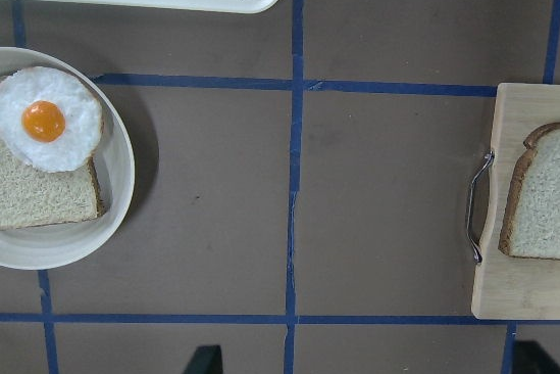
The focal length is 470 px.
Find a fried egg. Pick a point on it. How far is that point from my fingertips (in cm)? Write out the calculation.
Where the fingertips would meet: pixel (363, 353), depth ≈ 16.0 cm
Fried egg: pixel (51, 115), depth ≈ 40.1 cm
Ahead = object depth - fingertip depth = 40.1 - 16.0 = 24.1 cm
Right of the fingertips ≈ -24.7 cm
Down from the fingertips ≈ -11.3 cm
Total distance = sqrt(ahead^2 + right^2 + down^2) = sqrt(24.1^2 + (-24.7)^2 + (-11.3)^2) = 36.3 cm
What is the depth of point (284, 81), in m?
0.435
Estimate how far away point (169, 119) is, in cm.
43.7
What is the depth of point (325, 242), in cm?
47.2
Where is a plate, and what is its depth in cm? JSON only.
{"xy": [53, 245], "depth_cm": 44.4}
